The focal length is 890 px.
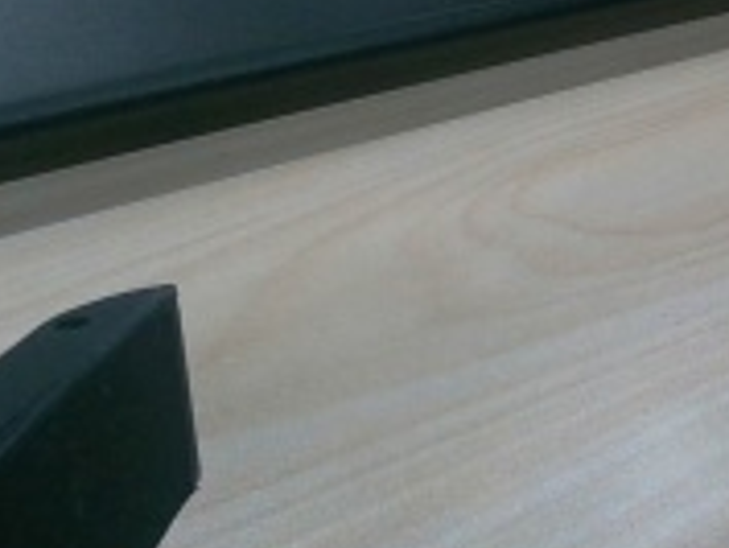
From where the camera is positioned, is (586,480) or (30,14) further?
(30,14)

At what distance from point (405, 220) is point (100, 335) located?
151 millimetres

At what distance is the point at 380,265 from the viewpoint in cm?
22.2

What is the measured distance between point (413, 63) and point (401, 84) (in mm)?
11

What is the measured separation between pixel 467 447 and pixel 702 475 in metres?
0.050

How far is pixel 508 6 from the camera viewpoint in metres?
0.272

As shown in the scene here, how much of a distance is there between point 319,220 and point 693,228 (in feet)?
0.331

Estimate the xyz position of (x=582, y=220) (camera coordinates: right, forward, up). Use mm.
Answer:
(59, 235, 14)

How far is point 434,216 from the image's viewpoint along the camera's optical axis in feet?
0.770

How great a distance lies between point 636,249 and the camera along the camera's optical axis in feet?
0.747

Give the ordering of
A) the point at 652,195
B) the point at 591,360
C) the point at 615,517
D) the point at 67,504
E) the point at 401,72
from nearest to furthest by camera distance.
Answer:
the point at 67,504 → the point at 615,517 → the point at 591,360 → the point at 652,195 → the point at 401,72

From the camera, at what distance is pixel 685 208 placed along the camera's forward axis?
0.785 ft

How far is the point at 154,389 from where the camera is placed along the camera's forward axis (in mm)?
93

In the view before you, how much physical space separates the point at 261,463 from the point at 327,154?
9.7 cm

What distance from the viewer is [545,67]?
0.935 ft

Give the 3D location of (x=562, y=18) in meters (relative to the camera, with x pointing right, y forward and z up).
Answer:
(0.064, 0.277, 0.082)

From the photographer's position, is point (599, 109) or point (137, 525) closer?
point (137, 525)

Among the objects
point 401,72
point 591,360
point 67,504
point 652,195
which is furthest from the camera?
point 401,72

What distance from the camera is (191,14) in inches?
10.56

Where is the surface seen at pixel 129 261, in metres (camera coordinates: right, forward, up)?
(-0.053, 0.220, 0.003)

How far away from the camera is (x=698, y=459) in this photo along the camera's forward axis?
7.25 inches

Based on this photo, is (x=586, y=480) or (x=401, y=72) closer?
(x=586, y=480)
